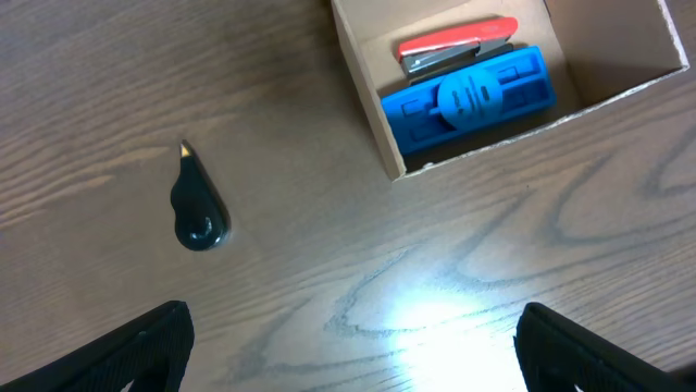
[request] What's the range from the camera to the point at (25, 301)?
a: 34 centimetres
b: 20 centimetres
[reply] a
[request] For this image, determine the depth of the point at (580, 35).
a: 14 centimetres
b: 29 centimetres
c: 62 centimetres
[reply] b
[request] Give the depth of the point at (583, 363) relative to the camera.
a: 7 centimetres
b: 3 centimetres
[reply] a
[request] Please determine how far apart the point at (25, 301) and the point at (629, 258) are.
a: 57 centimetres
b: 31 centimetres
[reply] a
